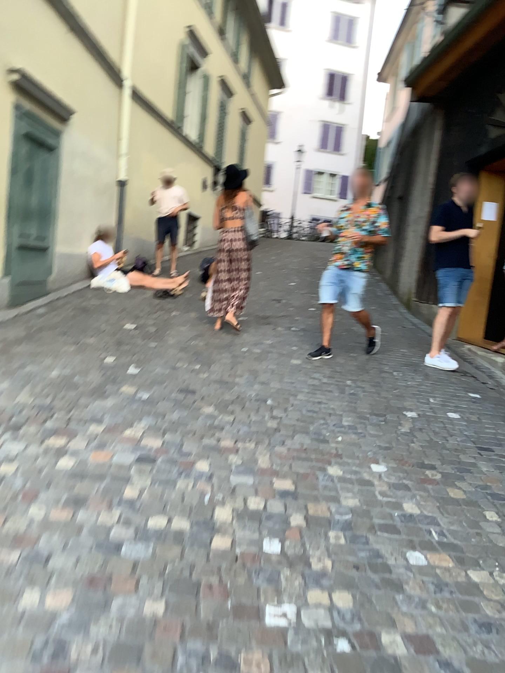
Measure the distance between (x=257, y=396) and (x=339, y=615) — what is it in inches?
86.9

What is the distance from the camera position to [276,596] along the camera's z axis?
197 centimetres

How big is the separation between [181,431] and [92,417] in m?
0.55

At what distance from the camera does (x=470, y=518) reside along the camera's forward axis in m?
2.66

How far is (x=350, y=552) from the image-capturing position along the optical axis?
2.28 m

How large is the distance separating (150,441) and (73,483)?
0.59 meters

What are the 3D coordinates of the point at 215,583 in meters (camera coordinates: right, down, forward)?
(-0.13, 0.91, 1.99)

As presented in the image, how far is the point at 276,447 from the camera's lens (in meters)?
3.21

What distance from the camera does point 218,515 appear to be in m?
2.42

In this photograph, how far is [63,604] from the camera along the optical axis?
1.82 m

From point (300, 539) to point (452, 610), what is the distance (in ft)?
2.04

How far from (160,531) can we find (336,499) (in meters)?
0.89

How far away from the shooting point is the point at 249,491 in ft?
8.70

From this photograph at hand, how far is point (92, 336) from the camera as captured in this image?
15.7 ft

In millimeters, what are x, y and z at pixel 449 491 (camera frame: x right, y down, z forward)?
(1031, 845, 2908)

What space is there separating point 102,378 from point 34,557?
204cm

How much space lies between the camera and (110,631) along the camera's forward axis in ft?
5.68

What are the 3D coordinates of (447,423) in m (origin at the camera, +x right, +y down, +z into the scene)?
(1.38, 0.66, 3.95)
